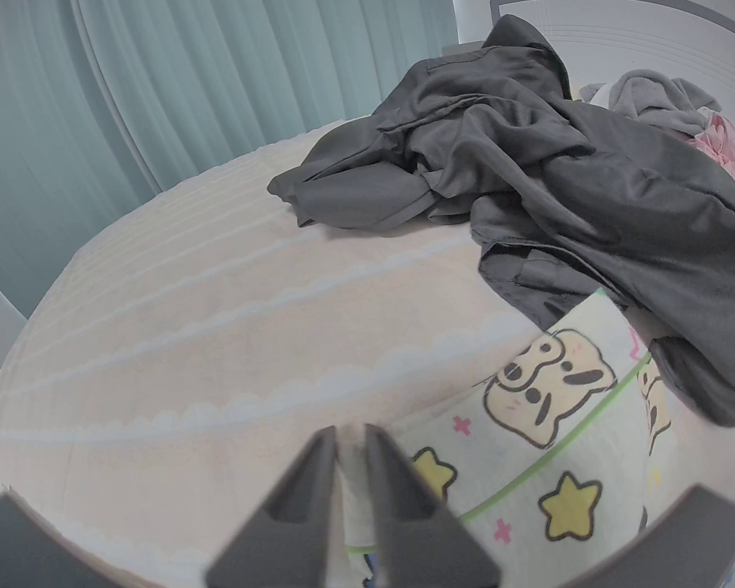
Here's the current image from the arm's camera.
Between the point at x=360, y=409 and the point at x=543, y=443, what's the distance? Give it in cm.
7.6cm.

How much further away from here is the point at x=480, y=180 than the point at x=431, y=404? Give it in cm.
4.9cm.

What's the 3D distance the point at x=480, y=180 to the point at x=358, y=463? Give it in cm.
17.1cm.

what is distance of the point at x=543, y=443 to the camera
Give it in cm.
7.5cm.

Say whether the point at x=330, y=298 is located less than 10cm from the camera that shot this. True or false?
False.

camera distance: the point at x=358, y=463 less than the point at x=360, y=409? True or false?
True.

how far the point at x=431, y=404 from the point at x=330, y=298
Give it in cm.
9.0cm.

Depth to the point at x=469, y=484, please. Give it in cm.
7.1cm.

